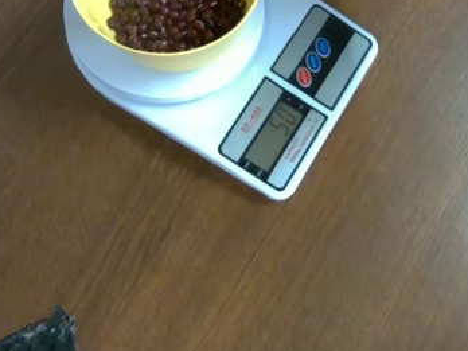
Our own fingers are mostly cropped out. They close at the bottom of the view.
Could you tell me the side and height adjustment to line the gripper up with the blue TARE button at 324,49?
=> 3.1 centimetres right and 2.3 centimetres up in the gripper frame.
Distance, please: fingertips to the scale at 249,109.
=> The fingertips are 24.2 centimetres from the scale at 249,109.
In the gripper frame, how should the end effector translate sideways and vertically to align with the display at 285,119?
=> The sideways and vertical offset from the gripper's axis to the display at 285,119 is 0.1 centimetres right and 2.1 centimetres down.
